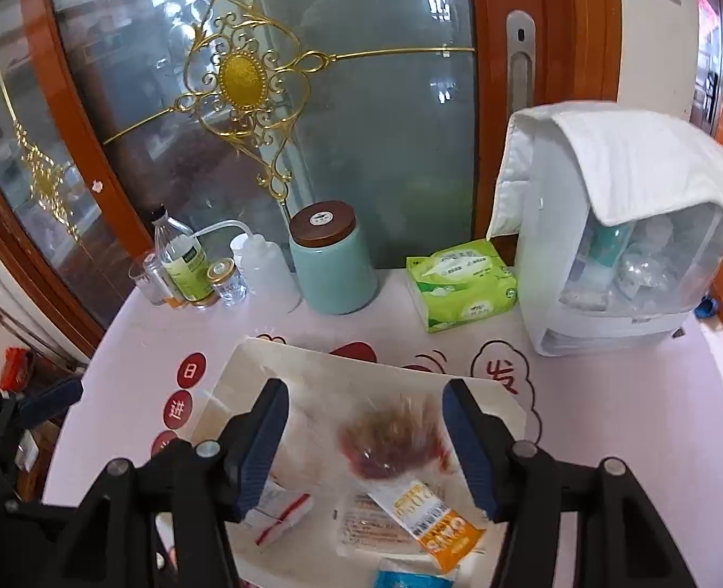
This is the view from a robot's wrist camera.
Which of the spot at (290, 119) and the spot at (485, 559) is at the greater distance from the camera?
The spot at (290, 119) is more distant.
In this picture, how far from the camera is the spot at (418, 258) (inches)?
The spot at (418, 258) sits about 17.4in away.
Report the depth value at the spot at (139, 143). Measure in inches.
Somewhere near 15.9in.
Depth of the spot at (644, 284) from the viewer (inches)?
It's roughly 10.0in from the lens.
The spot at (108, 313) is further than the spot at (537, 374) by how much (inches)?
It's 20.5in deeper.
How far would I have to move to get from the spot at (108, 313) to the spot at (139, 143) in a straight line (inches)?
It comes to 30.1in.
